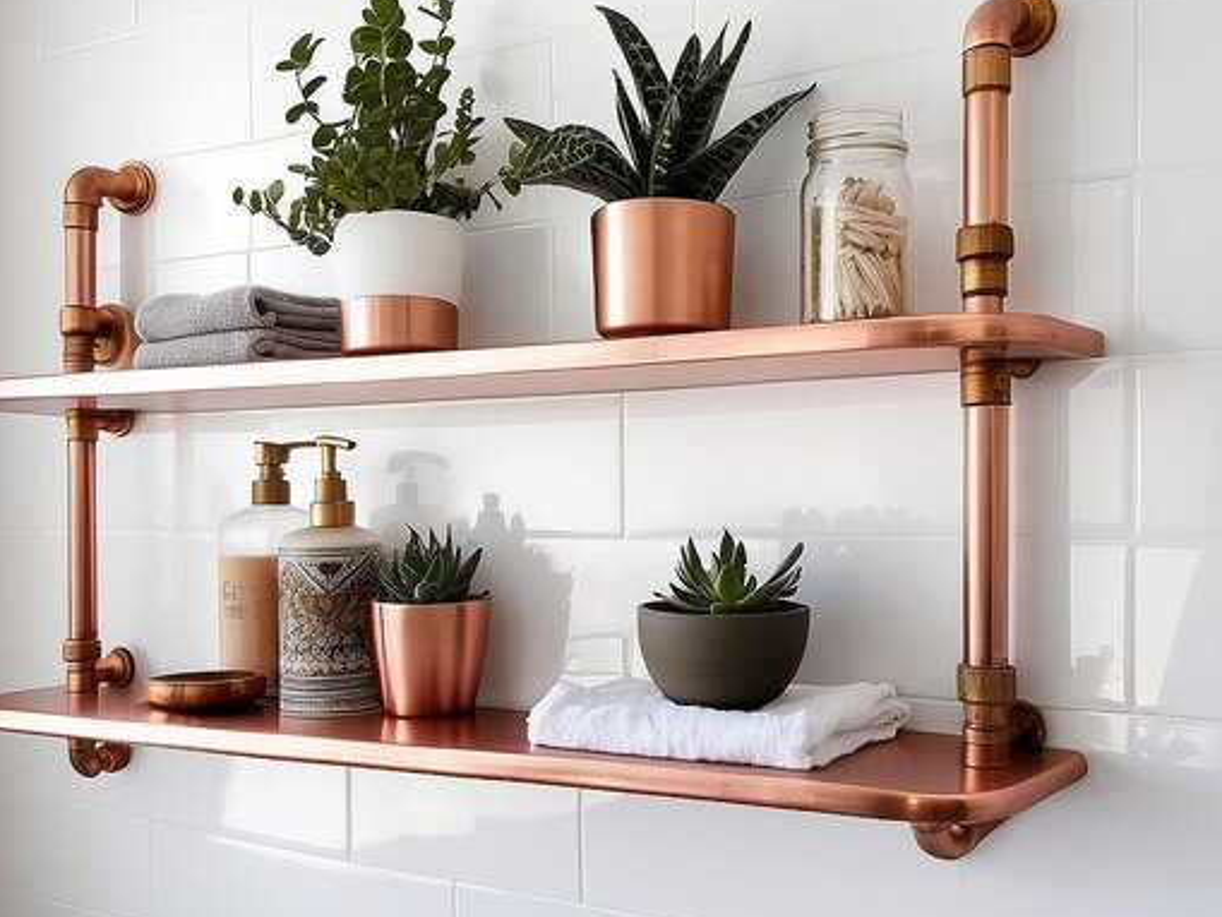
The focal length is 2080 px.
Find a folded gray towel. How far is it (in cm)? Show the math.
Position in the image: (234, 349)
Edge pixels: (135, 354), (337, 342)
Apparent span = √((337 − 135)² + (354 − 342)²) = 202 px
Physical span ≈ 14.9 cm
Distance from the camera = focal length × physical span / apparent span = 2080 × 14.9 / 202 = 153.4 cm
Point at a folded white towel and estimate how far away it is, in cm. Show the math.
Position in the image: (719, 733)
Edge pixels: (526, 723), (901, 723)
Apparent span = 901 − 526 = 375 px
Physical span ≈ 23.5 cm
Distance from the camera = focal length × physical span / apparent span = 2080 × 23.5 / 375 = 130.3 cm
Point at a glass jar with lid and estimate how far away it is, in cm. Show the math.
Position in the image: (855, 217)
Edge pixels: (853, 318), (860, 109)
Apparent span = √((860 − 853)² + (318 − 109)²) = 209 px
Physical span ≈ 13.2 cm
Distance from the camera = focal length × physical span / apparent span = 2080 × 13.2 / 209 = 131.4 cm
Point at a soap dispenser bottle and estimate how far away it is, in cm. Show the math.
Position in the image: (327, 601)
Edge pixels: (325, 716), (332, 438)
Apparent span = √((332 − 325)² + (716 − 438)²) = 278 px
Physical span ≈ 20.1 cm
Distance from the camera = focal length × physical span / apparent span = 2080 × 20.1 / 278 = 150.4 cm
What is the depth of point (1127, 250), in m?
1.301
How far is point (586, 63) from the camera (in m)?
1.493
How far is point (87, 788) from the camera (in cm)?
177.8
